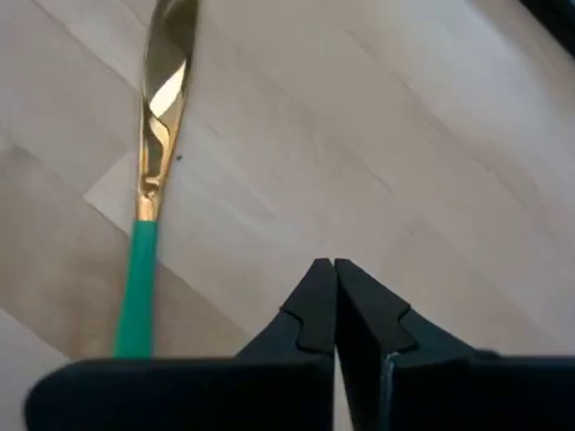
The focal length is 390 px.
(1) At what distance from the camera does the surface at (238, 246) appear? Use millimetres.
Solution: 174 mm.
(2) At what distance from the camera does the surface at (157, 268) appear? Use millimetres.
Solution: 165 mm.
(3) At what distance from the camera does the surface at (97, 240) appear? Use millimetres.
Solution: 161 mm.
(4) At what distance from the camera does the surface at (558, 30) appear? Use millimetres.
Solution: 232 mm.
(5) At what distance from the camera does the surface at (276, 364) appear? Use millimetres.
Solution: 36 mm.
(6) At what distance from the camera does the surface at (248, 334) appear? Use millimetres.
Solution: 170 mm.
